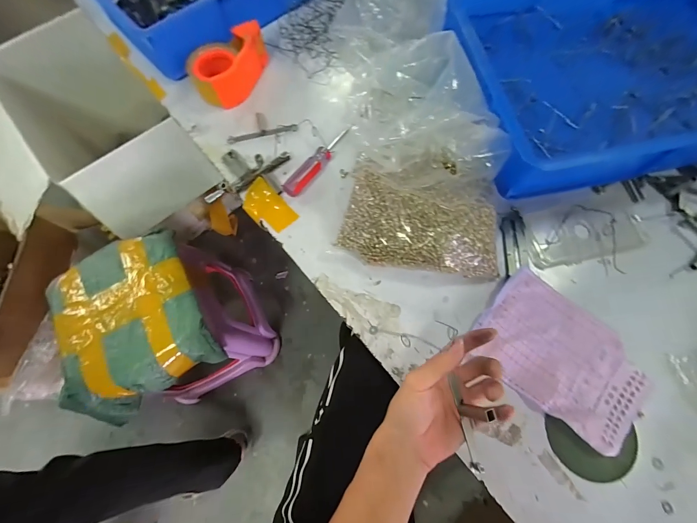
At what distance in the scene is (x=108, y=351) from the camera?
0.626 m

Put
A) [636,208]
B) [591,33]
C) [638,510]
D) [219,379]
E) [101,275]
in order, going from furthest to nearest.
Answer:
[219,379] > [101,275] > [591,33] > [636,208] > [638,510]

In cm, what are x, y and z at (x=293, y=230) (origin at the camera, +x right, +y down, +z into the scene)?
(-8.2, -4.6, 46.3)

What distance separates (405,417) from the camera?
0.299 metres

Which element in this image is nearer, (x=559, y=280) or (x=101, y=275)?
(x=559, y=280)

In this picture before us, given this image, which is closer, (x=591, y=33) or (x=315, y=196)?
(x=315, y=196)

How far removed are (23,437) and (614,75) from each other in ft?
5.869

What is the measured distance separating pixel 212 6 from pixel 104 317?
0.619 meters

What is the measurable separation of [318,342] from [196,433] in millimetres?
478

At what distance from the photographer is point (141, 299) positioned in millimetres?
663

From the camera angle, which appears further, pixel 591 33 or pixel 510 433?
pixel 591 33

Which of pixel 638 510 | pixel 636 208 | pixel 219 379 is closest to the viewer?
pixel 638 510

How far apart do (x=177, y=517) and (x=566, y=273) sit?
1.217m

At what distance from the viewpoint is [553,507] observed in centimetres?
34.8

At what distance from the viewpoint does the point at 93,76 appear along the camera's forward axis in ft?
3.307

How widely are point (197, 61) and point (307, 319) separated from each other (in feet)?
2.626

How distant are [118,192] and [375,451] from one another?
844 millimetres

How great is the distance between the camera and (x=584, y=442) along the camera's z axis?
14.11 inches

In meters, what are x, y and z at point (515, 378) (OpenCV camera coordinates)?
(0.212, 0.149, 0.394)

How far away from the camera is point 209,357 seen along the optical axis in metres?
0.725

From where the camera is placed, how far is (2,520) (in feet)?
1.586

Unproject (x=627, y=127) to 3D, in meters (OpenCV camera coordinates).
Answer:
(0.434, -0.208, 0.480)

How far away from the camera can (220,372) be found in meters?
0.900
